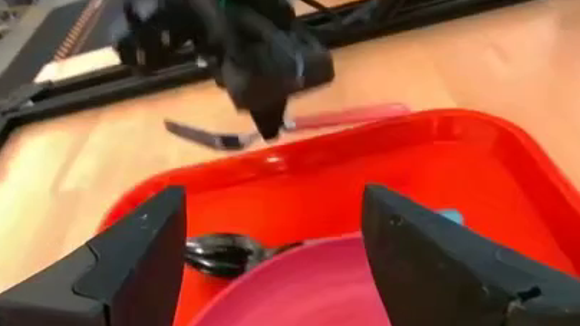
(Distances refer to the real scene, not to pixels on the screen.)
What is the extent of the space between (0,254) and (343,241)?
13.15 inches

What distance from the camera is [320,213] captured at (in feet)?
1.25

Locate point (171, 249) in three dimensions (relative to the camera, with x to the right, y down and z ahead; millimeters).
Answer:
(-23, 16, 88)

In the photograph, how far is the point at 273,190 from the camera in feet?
1.34

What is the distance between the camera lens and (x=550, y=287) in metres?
0.07

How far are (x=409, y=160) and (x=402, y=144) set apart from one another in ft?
0.06

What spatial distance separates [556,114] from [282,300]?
274 mm

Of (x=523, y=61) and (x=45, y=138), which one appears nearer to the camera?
(x=523, y=61)

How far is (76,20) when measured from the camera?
11.239 feet

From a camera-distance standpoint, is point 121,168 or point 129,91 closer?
point 121,168

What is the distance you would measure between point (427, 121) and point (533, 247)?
131mm

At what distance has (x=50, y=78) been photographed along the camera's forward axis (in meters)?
0.67

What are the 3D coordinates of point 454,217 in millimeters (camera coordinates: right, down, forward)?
(113, 37, 344)

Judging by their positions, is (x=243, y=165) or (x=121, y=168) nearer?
(x=243, y=165)

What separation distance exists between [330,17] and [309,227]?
0.31m

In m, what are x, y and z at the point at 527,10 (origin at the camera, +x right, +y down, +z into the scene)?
(0.253, -0.165, 0.523)

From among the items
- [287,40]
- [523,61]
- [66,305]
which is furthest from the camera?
[523,61]

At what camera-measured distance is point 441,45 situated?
51.3cm

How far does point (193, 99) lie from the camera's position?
54.7 centimetres

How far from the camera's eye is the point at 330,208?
1.250ft

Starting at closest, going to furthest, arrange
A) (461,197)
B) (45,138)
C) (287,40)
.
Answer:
(287,40) → (461,197) → (45,138)

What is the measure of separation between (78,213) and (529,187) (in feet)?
1.27

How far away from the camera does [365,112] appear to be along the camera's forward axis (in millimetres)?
458
